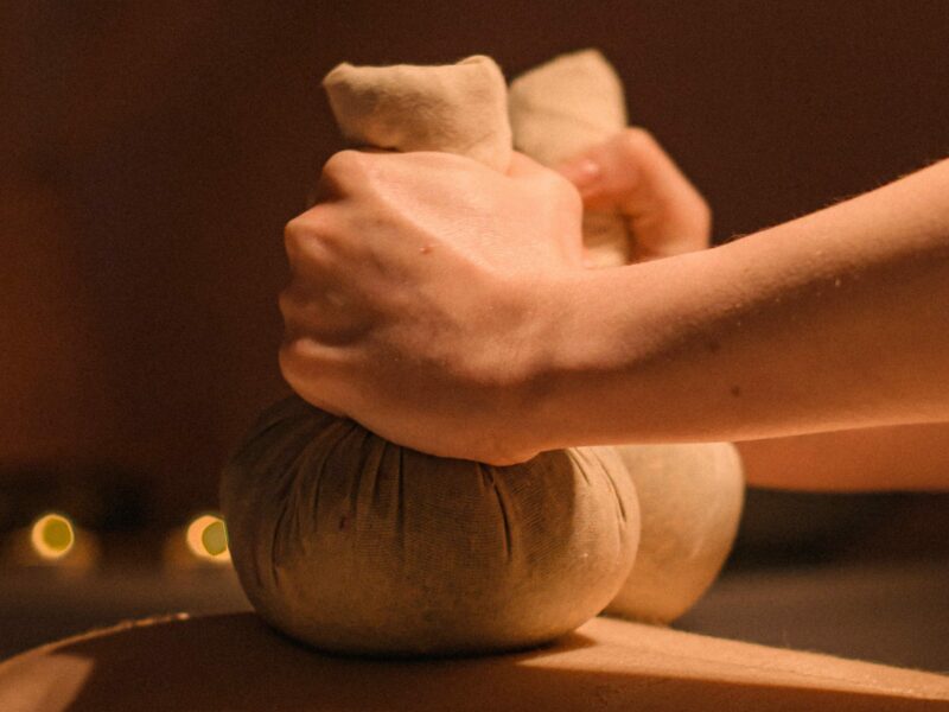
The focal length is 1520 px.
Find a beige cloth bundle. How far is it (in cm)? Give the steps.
Location: (469, 517)
Edges: (459, 650), (488, 62)
Size in the image = sqrt((488 - 459)**2 + (650 - 62)**2) = 589 px
Actual size ~ 17.5 cm
Distance = focal length * actual size / size in the image = 1520 * 17.5 / 589 = 45.2 cm
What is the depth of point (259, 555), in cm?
46.3
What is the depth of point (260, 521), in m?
0.468
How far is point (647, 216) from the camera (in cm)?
63.9
